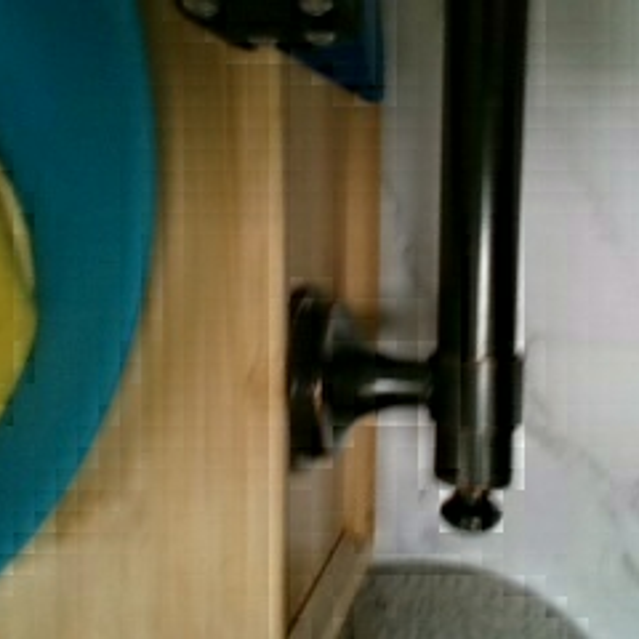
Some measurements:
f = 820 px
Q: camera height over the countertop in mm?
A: The camera is at 299mm.
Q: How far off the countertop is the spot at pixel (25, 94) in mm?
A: Its height is 142mm.
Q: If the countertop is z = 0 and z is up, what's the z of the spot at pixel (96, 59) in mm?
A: Its height is 150mm.
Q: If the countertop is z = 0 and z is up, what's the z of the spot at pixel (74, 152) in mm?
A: It's 146mm up.
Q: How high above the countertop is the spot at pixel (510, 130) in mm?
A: Its height is 87mm.
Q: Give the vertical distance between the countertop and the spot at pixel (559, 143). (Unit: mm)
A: It's 0mm up.
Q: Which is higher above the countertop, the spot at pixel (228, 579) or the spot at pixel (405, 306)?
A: It's the spot at pixel (228, 579).
